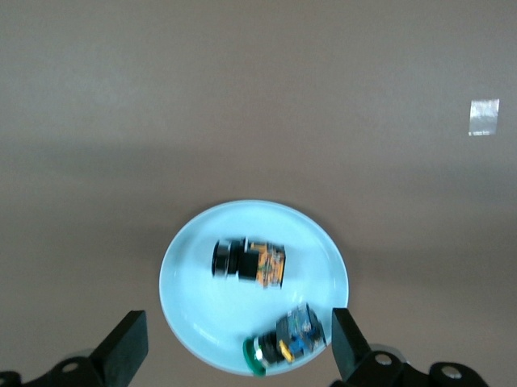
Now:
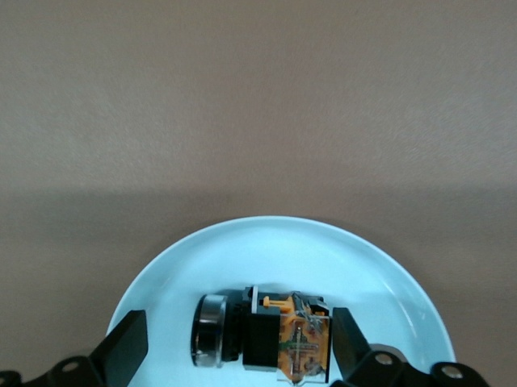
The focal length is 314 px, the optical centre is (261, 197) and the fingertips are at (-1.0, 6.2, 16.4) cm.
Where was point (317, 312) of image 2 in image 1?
[279, 252]
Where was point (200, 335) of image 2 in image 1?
[217, 260]
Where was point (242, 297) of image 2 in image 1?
[239, 243]
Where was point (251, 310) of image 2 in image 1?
[244, 250]
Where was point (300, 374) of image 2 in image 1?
[267, 282]
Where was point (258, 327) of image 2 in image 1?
[247, 258]
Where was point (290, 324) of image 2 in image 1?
[264, 257]
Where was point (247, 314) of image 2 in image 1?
[242, 252]
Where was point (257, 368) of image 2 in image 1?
[245, 278]
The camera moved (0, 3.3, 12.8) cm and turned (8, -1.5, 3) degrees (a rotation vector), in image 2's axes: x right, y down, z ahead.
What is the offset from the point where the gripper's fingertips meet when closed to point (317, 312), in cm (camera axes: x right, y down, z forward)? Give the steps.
In image 1: (279, 252)
Lens distortion: small
With the camera's turn undone = (279, 252) rotated by (-8, 1.5, -3) degrees = (292, 297)
Shift in x = 292 - 317 = -25 px
Pixels from centre = 292 - 261 = 31 px
Depth = (focal length * move right - pixels from centre * move ahead) / shift = (314 * 0 - 31 * 12.8) / (-25) = (0 - 396.8) / (-25) = -396.8 / (-25) = 15.9 cm
Right of the camera = (x - centre x) * depth / focal length = (317 - 261) * 15.9 / 314 = 2.8 cm
Down from the camera = (y - centre y) * depth / focal length = (312 - 197) * 15.9 / 314 = 5.8 cm
Offset = (right, down, depth) - fingertips = (2.8, 5.8, 15.9) - (-1.0, 6.2, 16.4) = (3.8, -0.4, -0.5) cm
Between the fingers? maybe
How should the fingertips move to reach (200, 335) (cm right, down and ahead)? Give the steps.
In image 1: (217, 260)
Lens distortion: small
With the camera's turn undone = (217, 260) rotated by (-8, 1.5, -3) degrees = (228, 309)
Shift in x = 228 - 200 = 28 px
Pixels from centre = 228 - 261 = -33 px
Depth = (focal length * move right - pixels from centre * move ahead) / shift = (314 * 0 - (-33) * 12.8) / 28 = (0 - (-422.4)) / 28 = 422.4 / 28 = 15.1 cm
Right of the camera = (x - centre x) * depth / focal length = (200 - 261) * 15.1 / 314 = -2.9 cm
Down from the camera = (y - centre y) * depth / focal length = (335 - 197) * 15.1 / 314 = 6.6 cm
Offset = (right, down, depth) - fingertips = (-2.9, 6.6, 15.1) - (-1.0, 6.2, 16.4) = (-1.9, 0.4, -1.3) cm
Between the fingers? yes
